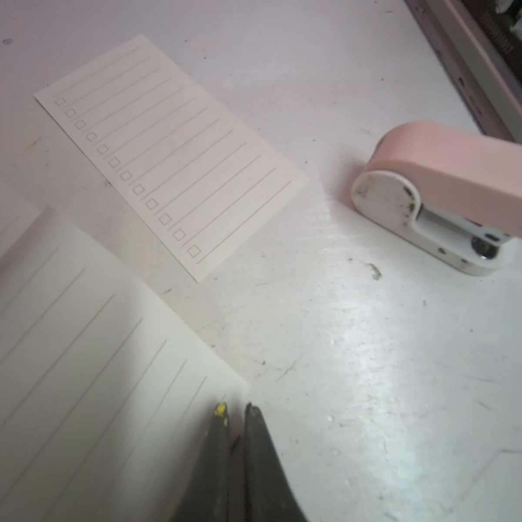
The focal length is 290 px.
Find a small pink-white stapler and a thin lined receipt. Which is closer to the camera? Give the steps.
Small pink-white stapler: at (463, 191), depth ≈ 9.8 cm
Thin lined receipt: at (196, 172), depth ≈ 13.8 cm
Comparison: 9.8 < 13.8
Closer to the camera: small pink-white stapler
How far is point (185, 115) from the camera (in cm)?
15.2
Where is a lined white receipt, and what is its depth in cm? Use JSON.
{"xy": [51, 423], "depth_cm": 9.7}
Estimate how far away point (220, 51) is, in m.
0.171
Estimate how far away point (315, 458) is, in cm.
9.4
